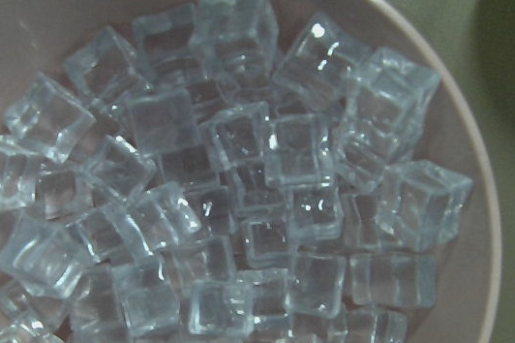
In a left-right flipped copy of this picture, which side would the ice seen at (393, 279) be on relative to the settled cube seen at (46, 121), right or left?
left
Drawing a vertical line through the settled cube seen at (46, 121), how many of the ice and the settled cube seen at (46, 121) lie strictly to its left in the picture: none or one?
none
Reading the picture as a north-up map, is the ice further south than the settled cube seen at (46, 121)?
yes
